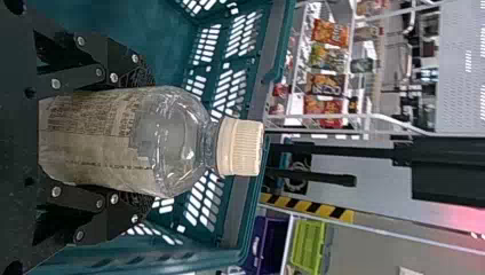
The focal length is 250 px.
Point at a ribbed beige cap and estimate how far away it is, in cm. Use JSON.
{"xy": [241, 133], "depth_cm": 13.9}
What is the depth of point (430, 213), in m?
1.627
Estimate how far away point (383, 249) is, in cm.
165.0
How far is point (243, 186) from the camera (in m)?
0.346
